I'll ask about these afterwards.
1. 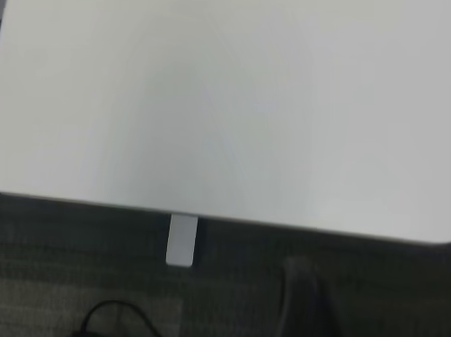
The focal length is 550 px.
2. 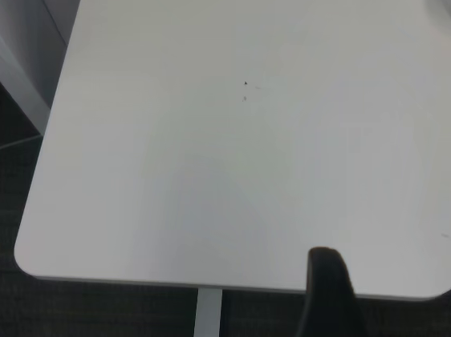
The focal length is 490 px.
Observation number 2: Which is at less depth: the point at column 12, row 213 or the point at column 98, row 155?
the point at column 98, row 155
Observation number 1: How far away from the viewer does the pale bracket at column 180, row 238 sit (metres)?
about 1.37 metres
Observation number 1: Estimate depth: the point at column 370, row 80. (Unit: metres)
about 0.50 metres
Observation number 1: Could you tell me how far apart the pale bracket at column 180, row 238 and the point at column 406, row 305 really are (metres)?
about 0.57 metres
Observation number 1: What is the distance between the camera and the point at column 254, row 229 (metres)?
about 1.41 metres
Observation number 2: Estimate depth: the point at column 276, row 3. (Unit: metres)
about 0.63 metres
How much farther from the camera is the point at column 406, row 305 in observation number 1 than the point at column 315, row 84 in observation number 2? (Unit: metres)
0.78 metres
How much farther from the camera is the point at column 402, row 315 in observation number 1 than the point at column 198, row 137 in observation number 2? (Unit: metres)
0.80 metres
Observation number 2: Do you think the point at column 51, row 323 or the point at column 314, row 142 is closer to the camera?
the point at column 314, row 142
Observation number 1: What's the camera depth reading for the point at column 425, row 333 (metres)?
about 1.33 metres
